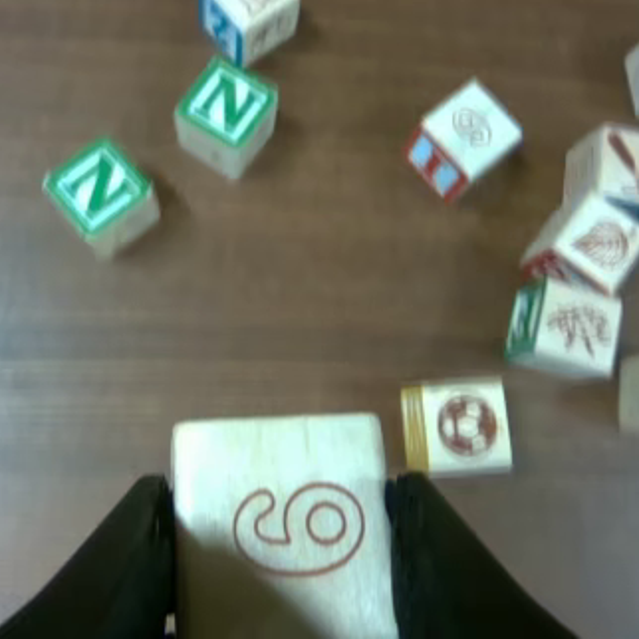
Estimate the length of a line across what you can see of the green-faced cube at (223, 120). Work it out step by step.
Physical size ≈ 4.0 cm
Edges: (198, 159), (253, 76)
Apparent size = √((253 - 198)² + (159 - 76)²) = 100 px
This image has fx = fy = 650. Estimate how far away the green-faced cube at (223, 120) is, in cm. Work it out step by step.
Depth = focal length · physical size / apparent size = 650 · 4.0 / 100 = 26.0 cm
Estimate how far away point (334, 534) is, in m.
0.085
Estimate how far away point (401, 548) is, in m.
0.085
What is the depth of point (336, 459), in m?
0.088
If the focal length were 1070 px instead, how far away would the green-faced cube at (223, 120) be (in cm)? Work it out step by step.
Depth = focal length · physical size / apparent size = 1070 · 4.0 / 100 = 42.8 cm
